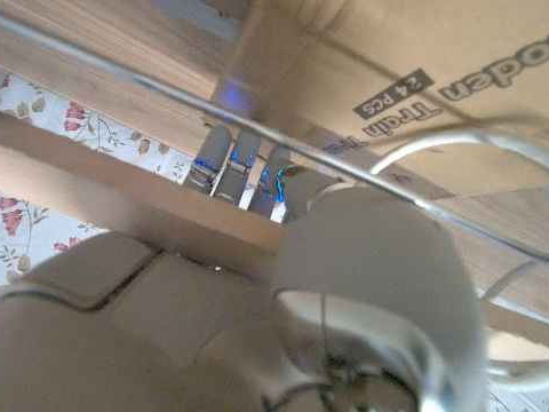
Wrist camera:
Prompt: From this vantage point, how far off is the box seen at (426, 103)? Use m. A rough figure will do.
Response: It's roughly 0.11 meters from the lens.

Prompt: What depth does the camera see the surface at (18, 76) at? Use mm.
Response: The depth is 363 millimeters.

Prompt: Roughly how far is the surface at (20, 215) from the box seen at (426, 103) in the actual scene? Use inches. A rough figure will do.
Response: 21 inches

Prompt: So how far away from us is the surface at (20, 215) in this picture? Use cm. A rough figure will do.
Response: It's about 36 centimeters away.

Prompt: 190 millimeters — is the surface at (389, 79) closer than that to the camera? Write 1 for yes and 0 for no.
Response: 1

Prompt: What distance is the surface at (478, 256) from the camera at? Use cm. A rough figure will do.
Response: Approximately 39 centimeters.

